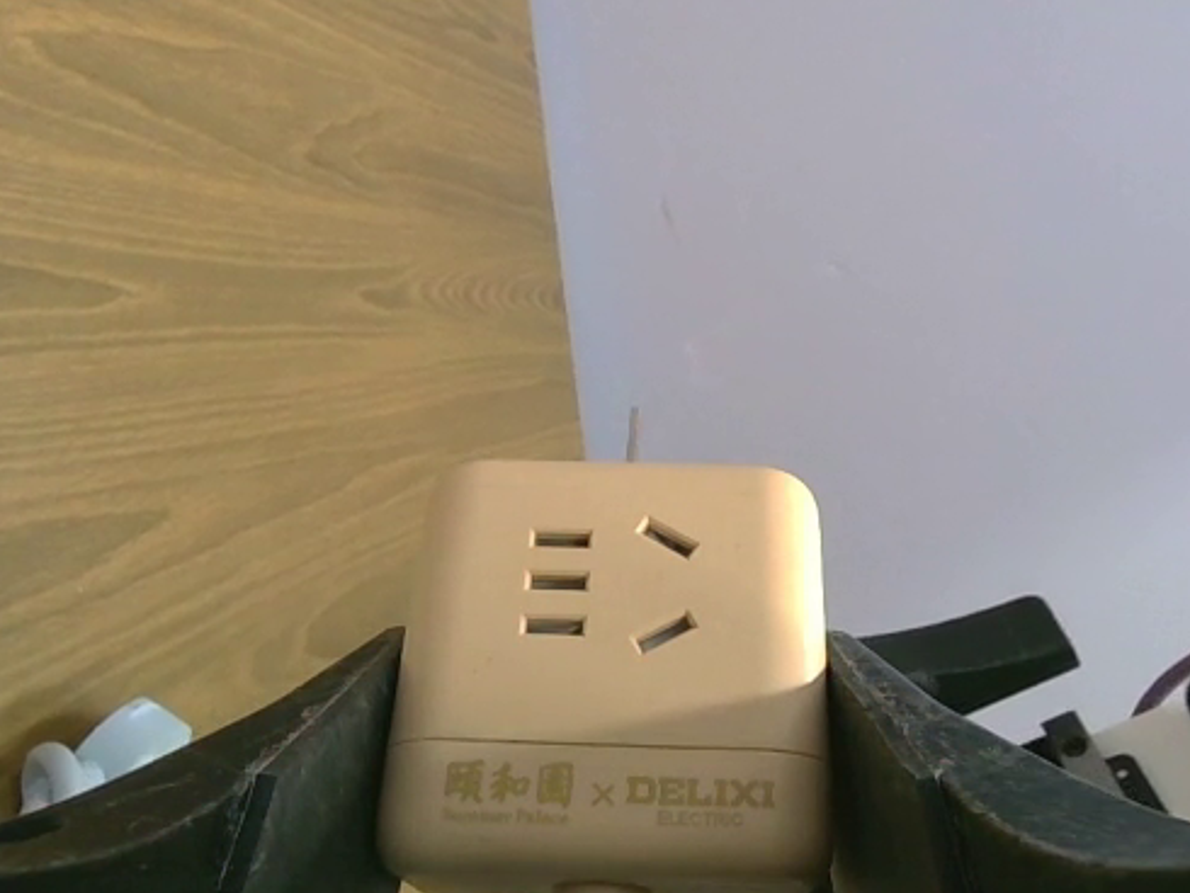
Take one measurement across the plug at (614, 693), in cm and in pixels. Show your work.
Physical span ≈ 5.4 cm
Endpoints: (399, 687), (823, 699)
Apparent span = sqrt((823 - 399)^2 + (699 - 687)^2) = 424 px
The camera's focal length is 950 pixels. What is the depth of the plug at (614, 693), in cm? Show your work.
Depth = focal length * physical span / apparent span = 950 * 5.4 / 424 = 12.1 cm
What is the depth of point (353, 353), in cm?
43.0
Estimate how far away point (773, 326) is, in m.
0.710
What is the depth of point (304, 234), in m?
0.400
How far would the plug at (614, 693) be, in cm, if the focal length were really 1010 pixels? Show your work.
Depth = focal length * physical span / apparent span = 1010 * 5.4 / 424 = 12.9 cm
